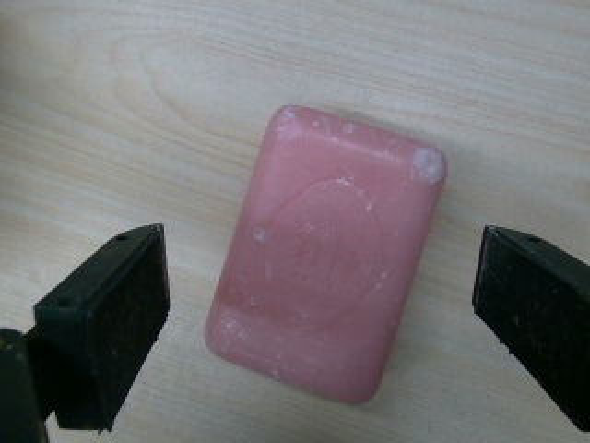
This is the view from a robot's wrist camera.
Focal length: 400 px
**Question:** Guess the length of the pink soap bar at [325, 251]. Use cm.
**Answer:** 7.5

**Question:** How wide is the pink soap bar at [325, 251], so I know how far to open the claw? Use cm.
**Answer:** 5.0

